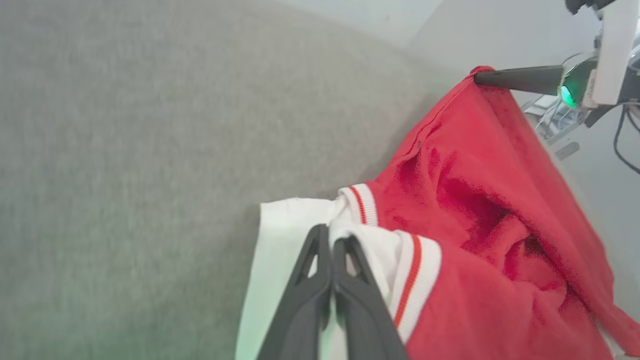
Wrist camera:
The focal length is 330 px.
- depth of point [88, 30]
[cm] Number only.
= 19.3
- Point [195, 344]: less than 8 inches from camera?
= yes
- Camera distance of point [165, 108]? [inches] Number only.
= 7.3
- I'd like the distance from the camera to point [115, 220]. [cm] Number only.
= 13.9
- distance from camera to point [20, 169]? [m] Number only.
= 0.133
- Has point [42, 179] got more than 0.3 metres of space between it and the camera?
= no
